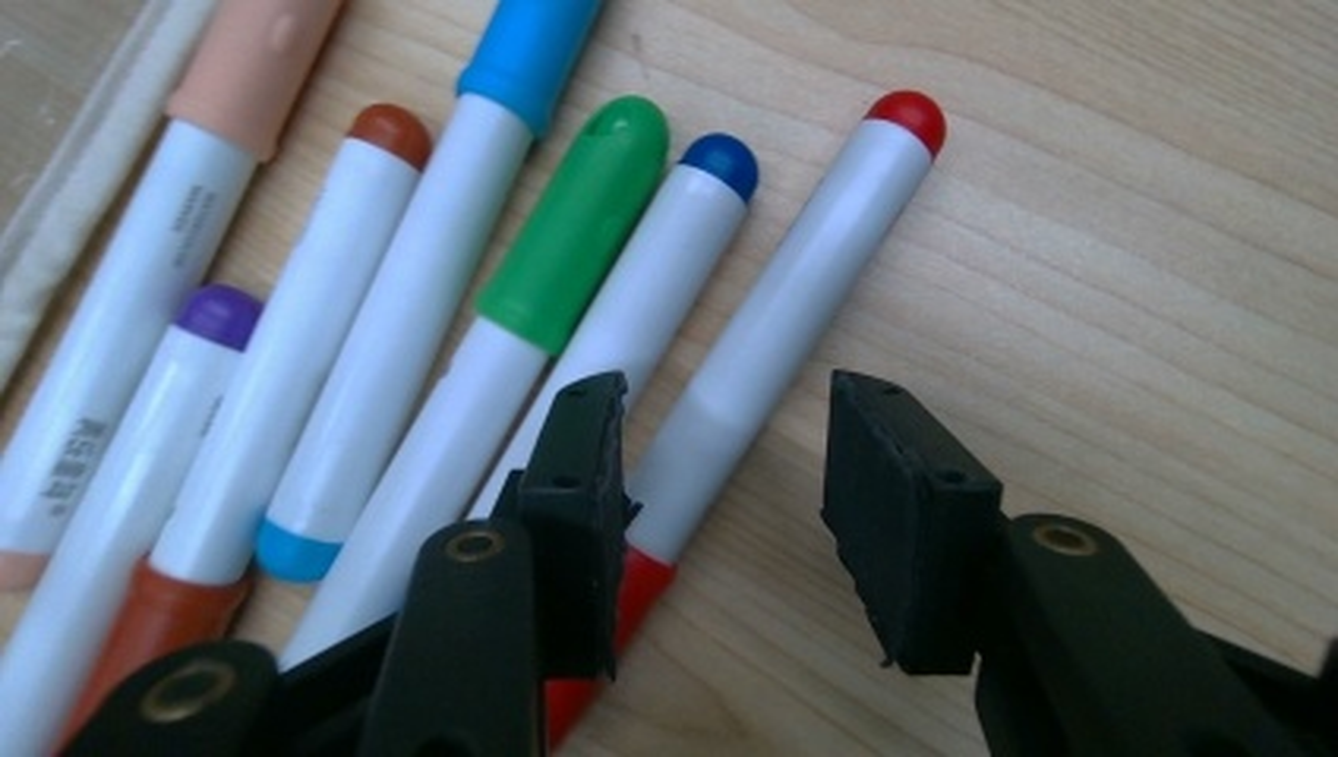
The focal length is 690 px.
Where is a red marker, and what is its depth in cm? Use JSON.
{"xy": [727, 402], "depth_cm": 11.3}
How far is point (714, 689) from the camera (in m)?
0.120
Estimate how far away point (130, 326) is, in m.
0.121
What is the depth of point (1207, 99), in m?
0.125
